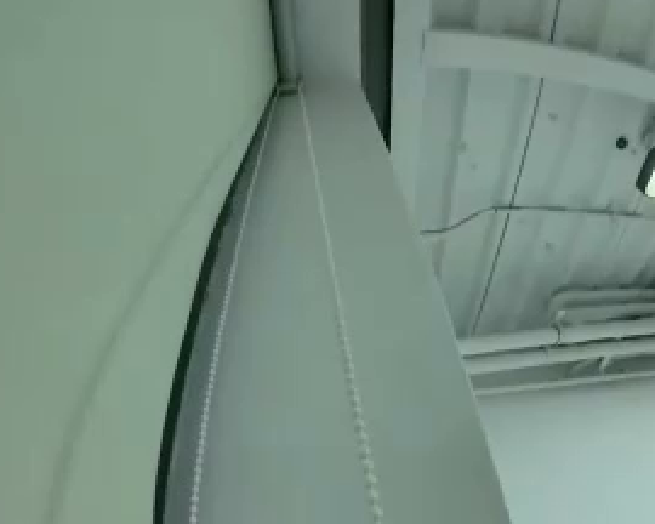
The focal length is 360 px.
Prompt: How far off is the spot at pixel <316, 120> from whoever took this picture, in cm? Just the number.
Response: 79.4

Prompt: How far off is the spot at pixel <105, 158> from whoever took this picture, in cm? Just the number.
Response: 21.7

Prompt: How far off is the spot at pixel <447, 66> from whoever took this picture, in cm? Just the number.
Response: 113.1

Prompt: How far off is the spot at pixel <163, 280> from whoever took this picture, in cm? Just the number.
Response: 28.6

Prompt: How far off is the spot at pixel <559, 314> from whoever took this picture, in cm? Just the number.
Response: 179.8

